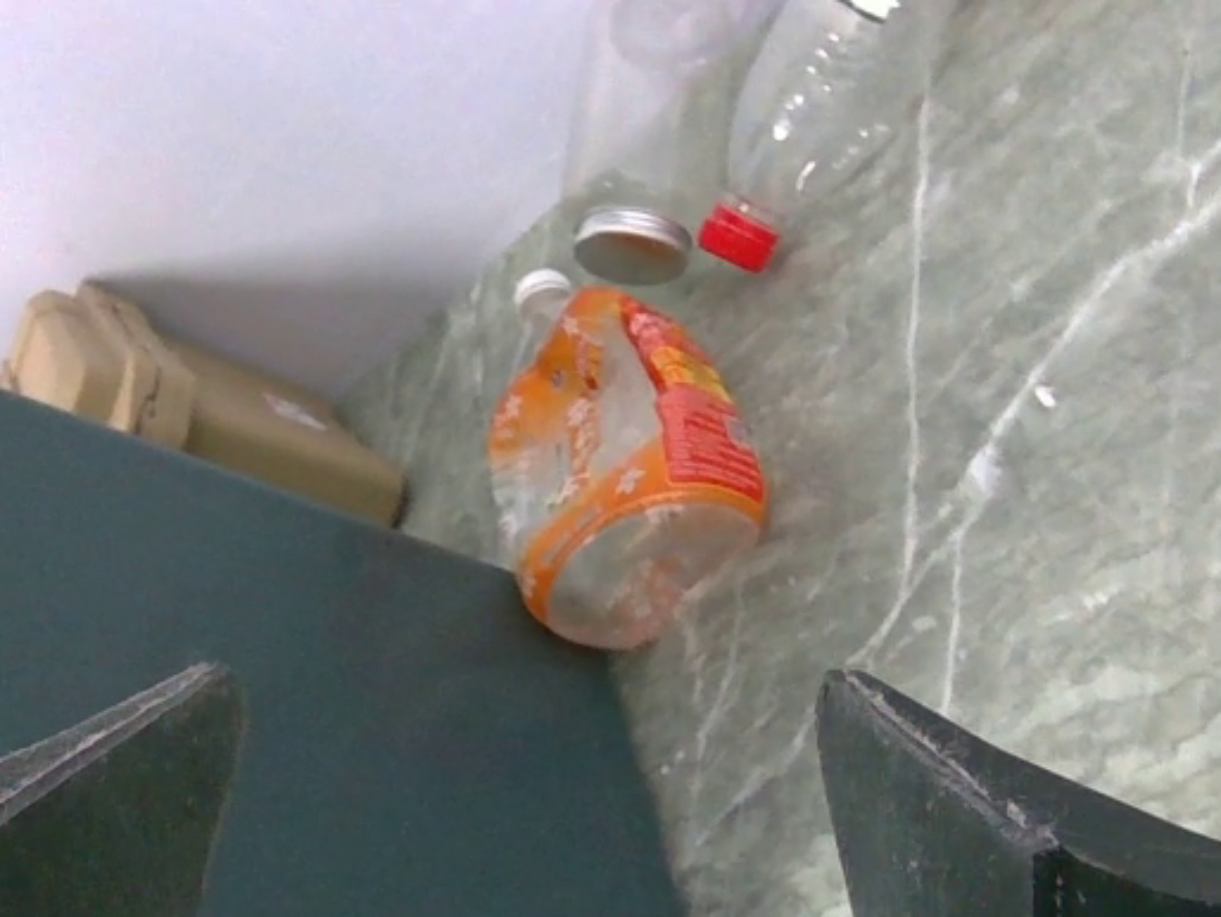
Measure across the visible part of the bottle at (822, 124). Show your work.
Real span ≈ 5.9 cm
Endpoints: (743, 87), (875, 149)
Span in the image = √((875 − 743)² + (149 − 87)²) = 146 px
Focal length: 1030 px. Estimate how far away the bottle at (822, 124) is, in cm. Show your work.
Distance from the camera = focal length × real span ÷ span in the image = 1030 × 5.9 ÷ 146 = 41.6 cm
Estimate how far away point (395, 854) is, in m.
0.324
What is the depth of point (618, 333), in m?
0.446
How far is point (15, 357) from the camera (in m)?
0.647
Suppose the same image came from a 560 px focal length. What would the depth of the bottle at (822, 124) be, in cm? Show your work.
Distance from the camera = focal length × real span ÷ span in the image = 560 × 5.9 ÷ 146 = 22.6 cm
